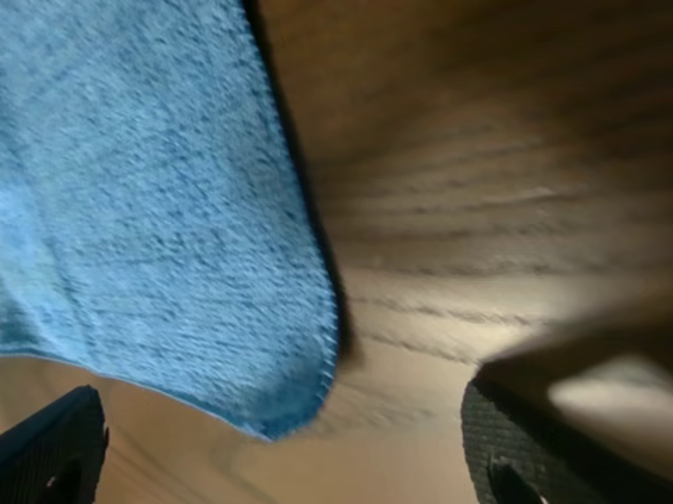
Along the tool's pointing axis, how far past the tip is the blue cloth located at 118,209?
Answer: 79 millimetres
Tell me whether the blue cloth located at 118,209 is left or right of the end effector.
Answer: Left
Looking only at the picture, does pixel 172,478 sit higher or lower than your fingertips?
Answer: Lower
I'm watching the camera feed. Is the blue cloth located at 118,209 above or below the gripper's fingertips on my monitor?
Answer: Above
